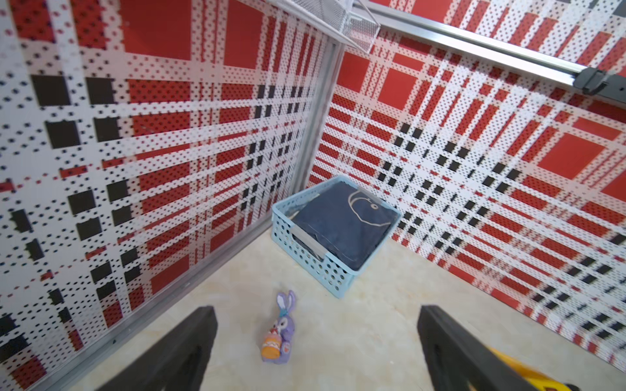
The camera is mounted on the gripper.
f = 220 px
Question: How far must the jaws travel forward to reach the level of the purple bunny toy near (285, 324)?
[A] 5.4 inches
[B] 11.5 inches
[C] 24.3 inches
[D] 2.6 inches
Answer: [A]

Question: Along the gripper frame's vertical axis, how far is the purple bunny toy near (285, 324) from where the gripper points?
[A] 8.3 inches down
[B] 8.3 inches up
Answer: [A]

Question: Could you work out how far sideways the hand must move to line up with the purple bunny toy near (285, 324)?
[A] 1.7 inches to the right
[B] 1.7 inches to the left
Answer: [B]

